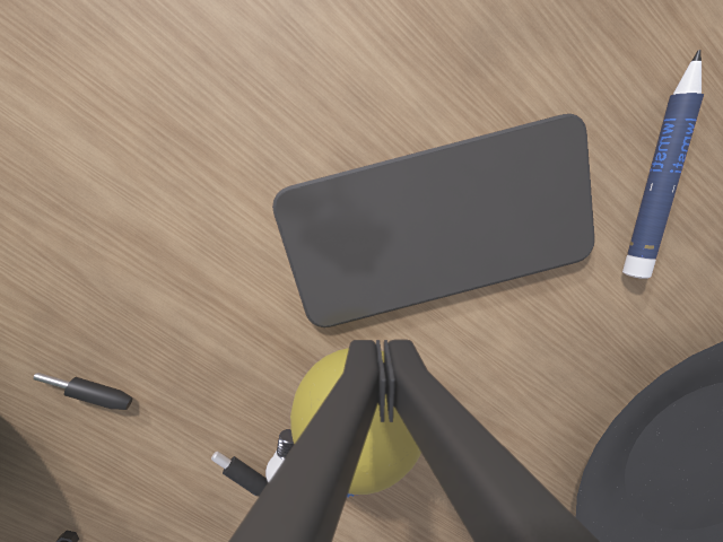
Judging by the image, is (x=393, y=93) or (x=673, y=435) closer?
(x=393, y=93)

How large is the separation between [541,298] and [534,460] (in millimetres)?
111

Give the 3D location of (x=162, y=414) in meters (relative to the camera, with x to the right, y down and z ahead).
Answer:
(-0.114, 0.082, 0.216)

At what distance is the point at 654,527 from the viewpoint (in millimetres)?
260

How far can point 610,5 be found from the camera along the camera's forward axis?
174 millimetres

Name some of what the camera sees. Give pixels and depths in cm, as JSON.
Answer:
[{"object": "plug", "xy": [241, 473], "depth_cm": 21.9}, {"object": "phone", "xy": [440, 220], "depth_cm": 18.7}, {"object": "marker", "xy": [665, 172], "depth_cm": 18.5}, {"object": "plate", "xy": [661, 461], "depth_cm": 24.5}, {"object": "nut", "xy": [68, 536], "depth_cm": 23.0}]

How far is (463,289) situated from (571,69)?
117mm

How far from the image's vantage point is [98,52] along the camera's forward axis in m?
0.165

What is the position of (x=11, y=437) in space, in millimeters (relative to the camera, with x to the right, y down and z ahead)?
(-198, 94, 213)

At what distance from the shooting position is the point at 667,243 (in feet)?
0.682

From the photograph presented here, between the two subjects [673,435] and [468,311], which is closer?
[468,311]

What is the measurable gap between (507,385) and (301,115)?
19.0cm

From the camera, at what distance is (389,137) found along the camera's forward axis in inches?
7.20

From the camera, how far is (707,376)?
22.4 centimetres

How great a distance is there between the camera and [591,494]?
0.230m

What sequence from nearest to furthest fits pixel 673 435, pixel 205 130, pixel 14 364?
pixel 205 130 → pixel 14 364 → pixel 673 435

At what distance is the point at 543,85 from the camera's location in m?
0.181

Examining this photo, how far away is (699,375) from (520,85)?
0.198 metres
